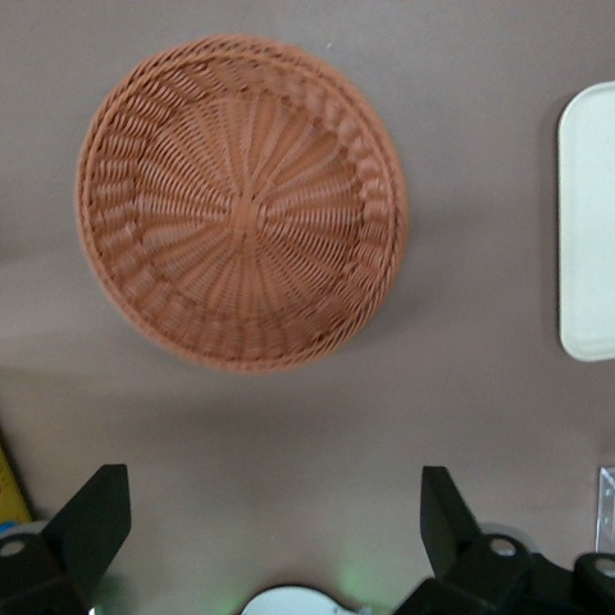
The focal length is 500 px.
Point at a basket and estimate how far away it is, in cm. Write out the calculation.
Location: (242, 197)
Endpoints: (241, 36), (241, 369)
Size in pixels = 369 − 36 = 333 px
Real size ≈ 28.8 cm
Distance from the camera = focal length × real size / size in pixels = 500 × 28.8 / 333 = 43.2 cm
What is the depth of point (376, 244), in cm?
45.1
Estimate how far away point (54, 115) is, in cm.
46.2
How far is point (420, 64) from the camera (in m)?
0.43
